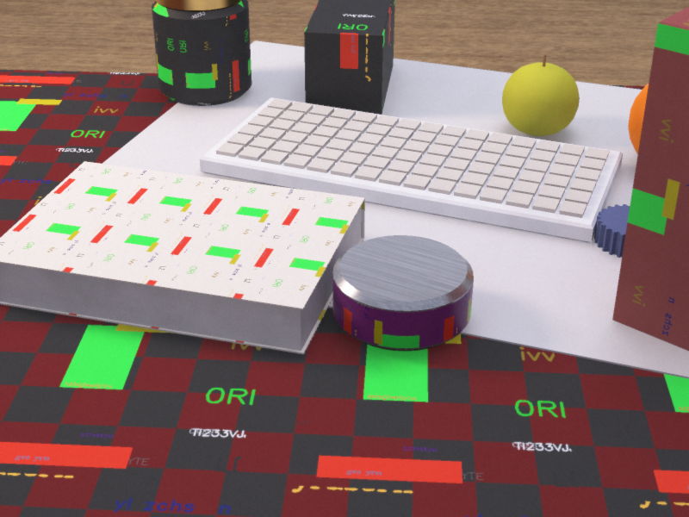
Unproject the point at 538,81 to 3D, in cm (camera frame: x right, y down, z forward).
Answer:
(15.5, -14.1, 87.7)

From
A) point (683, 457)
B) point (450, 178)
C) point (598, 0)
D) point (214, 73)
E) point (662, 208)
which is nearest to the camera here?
point (683, 457)

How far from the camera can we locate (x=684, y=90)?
58.6 cm

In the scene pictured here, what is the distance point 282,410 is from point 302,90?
18.10 inches

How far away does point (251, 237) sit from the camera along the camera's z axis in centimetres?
70.0

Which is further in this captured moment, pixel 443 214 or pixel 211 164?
pixel 211 164

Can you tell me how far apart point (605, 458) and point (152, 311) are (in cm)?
27.6

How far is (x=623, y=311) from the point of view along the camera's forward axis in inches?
26.33

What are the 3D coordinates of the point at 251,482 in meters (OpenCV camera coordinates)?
(-0.047, 0.112, 0.553)

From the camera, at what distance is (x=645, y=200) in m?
0.628

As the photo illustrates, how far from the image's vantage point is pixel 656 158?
613 mm

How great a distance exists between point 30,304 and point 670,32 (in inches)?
16.13

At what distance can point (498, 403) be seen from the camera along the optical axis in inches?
23.95

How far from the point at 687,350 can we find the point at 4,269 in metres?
0.415

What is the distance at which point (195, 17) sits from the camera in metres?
0.920

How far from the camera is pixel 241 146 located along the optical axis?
0.854 m

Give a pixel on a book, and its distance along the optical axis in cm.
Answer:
(182, 254), 68.1 cm

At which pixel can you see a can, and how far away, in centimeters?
(402, 292), 63.9 centimeters

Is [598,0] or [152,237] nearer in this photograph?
[152,237]
